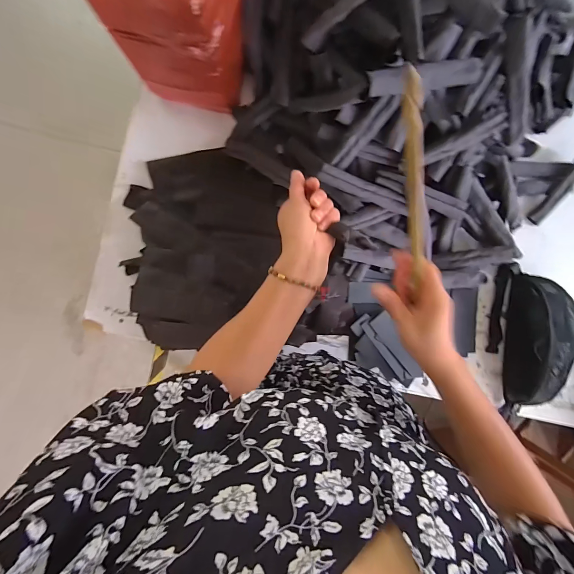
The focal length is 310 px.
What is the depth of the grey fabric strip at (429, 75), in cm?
47.5
